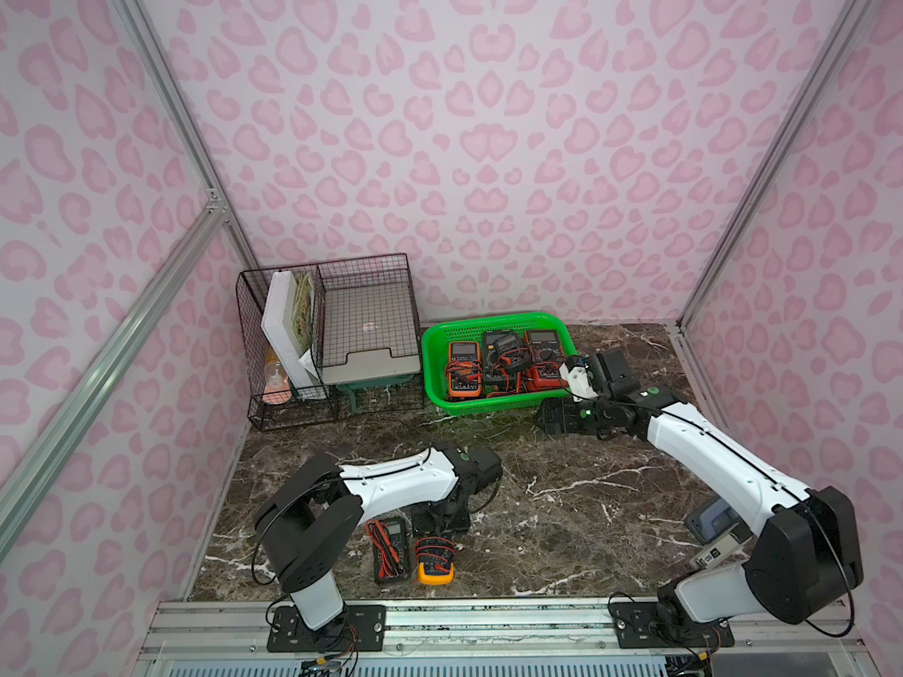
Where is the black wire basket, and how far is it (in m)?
(303, 328), 0.976 m
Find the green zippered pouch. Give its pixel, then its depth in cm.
(370, 333), 93.4 cm
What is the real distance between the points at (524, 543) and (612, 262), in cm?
73.3
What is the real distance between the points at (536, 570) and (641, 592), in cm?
19.5
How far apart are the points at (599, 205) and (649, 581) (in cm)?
80.9
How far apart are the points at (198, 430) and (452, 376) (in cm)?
56.6
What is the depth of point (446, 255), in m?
1.09
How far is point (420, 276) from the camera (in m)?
1.15
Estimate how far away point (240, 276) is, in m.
1.01
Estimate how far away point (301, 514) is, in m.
0.48
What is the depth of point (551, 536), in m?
0.86
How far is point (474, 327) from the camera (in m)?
1.11
